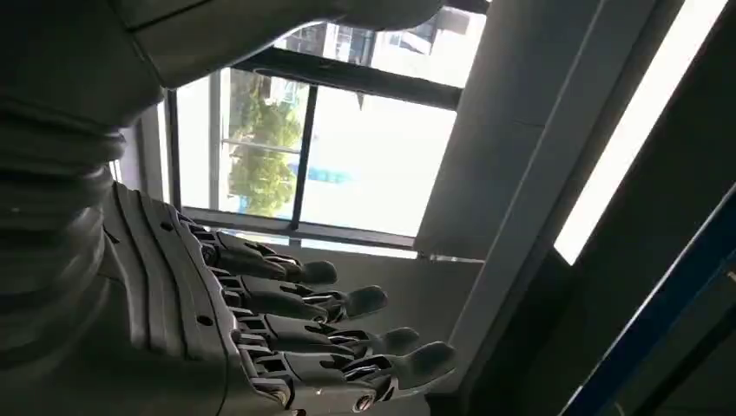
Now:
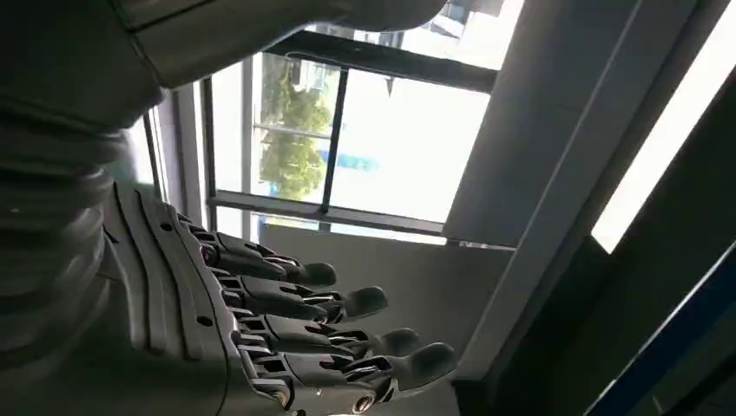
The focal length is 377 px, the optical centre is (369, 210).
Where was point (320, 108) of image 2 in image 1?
[291, 121]
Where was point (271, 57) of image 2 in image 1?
[239, 72]
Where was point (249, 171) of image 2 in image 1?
[217, 185]
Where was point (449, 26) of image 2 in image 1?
[416, 43]
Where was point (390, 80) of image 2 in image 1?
[360, 94]
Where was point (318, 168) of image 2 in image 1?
[289, 182]
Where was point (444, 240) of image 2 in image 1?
[415, 254]
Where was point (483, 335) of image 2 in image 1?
[455, 348]
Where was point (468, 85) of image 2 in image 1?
[435, 102]
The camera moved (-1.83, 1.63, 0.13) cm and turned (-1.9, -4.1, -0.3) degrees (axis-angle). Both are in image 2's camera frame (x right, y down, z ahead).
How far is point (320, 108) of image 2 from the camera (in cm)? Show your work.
Same point in image 1: (291, 121)
Lens distortion: small
Without the rotation = (291, 121) rotated by (1.9, 4.1, 0.3) degrees = (319, 109)
Parallax in x = 319 − 320 = -1 px, too small to triangulate
Estimated depth ≈ 306.0 cm
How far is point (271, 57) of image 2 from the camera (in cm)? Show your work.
Same point in image 1: (239, 72)
Lens distortion: small
Without the rotation = (239, 72) rotated by (1.9, 4.1, 0.3) degrees = (268, 60)
Parallax in x = 268 − 271 = -3 px, too small to triangulate
Estimated depth ≈ 284.3 cm
